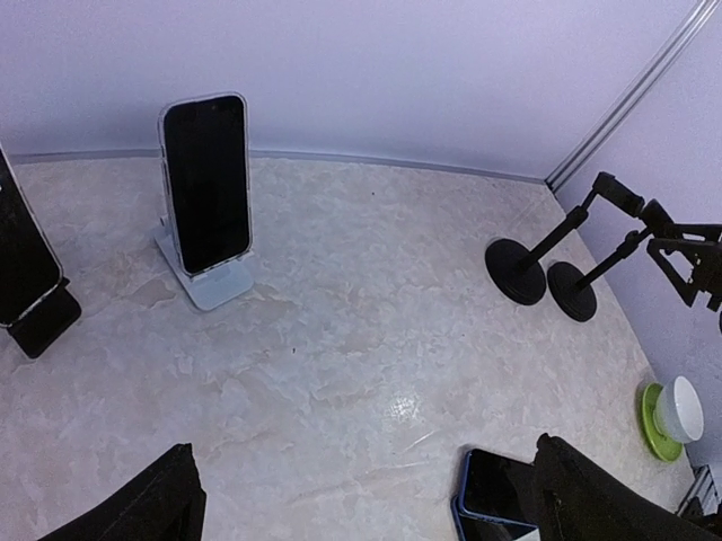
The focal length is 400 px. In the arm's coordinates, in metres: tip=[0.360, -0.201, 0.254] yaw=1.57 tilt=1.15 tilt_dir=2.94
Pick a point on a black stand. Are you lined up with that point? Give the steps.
Black stand: pixel (49, 320)
Spot straight below the gripper: (241, 506)
Error right in the picture ~ -0.199 m
Error up in the picture ~ 0.121 m
Picture right, in the arm's axes = (cos(yaw), sin(yaw)) = (cos(1.57), sin(1.57)) = (0.001, 1.000)
Picture up, in the arm's axes = (-sin(yaw), cos(yaw)) = (-1.000, 0.001)
Move = error right * picture right + error up * picture up = -0.199 * (0.001, 1.000) + 0.121 * (-1.000, 0.001) = (-0.121, -0.199) m
Target = tip + move = (0.360, -0.201) + (-0.121, -0.199) = (0.239, -0.400) m
Distance to move = sqrt((-0.121)**2 + (-0.199)**2) = 0.233 m
Lined up (within 0.02 m)? 0.233 >= 0.02, so no
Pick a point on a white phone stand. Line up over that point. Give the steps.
White phone stand: pixel (227, 281)
Spot straight below the gripper: (241, 506)
Error right in the picture ~ -0.040 m
Error up in the picture ~ 0.206 m
Picture right, in the arm's axes = (cos(yaw), sin(yaw)) = (cos(1.57), sin(1.57)) = (0.001, 1.000)
Picture up, in the arm's axes = (-sin(yaw), cos(yaw)) = (-1.000, 0.001)
Move = error right * picture right + error up * picture up = -0.040 * (0.001, 1.000) + 0.206 * (-1.000, 0.001) = (-0.206, -0.040) m
Target = tip + move = (0.360, -0.201) + (-0.206, -0.040) = (0.154, -0.241) m
Distance to move = sqrt((-0.206)**2 + (-0.040)**2) = 0.210 m
Lined up before the move (within 0.02 m)? 0.210 >= 0.02, so no
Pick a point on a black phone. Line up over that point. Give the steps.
Black phone: pixel (498, 484)
Spot straight below the gripper: (241, 506)
Error right in the picture ~ 0.249 m
Error up in the picture ~ 0.022 m
Picture right, in the arm's axes = (cos(yaw), sin(yaw)) = (cos(1.57), sin(1.57)) = (0.001, 1.000)
Picture up, in the arm's axes = (-sin(yaw), cos(yaw)) = (-1.000, 0.001)
Move = error right * picture right + error up * picture up = 0.249 * (0.001, 1.000) + 0.022 * (-1.000, 0.001) = (-0.022, 0.249) m
Target = tip + move = (0.360, -0.201) + (-0.022, 0.249) = (0.338, 0.048) m
Distance to move = sqrt((-0.022)**2 + 0.249**2) = 0.250 m
Lined up before the move (within 0.02 m)? 0.250 >= 0.02, so no
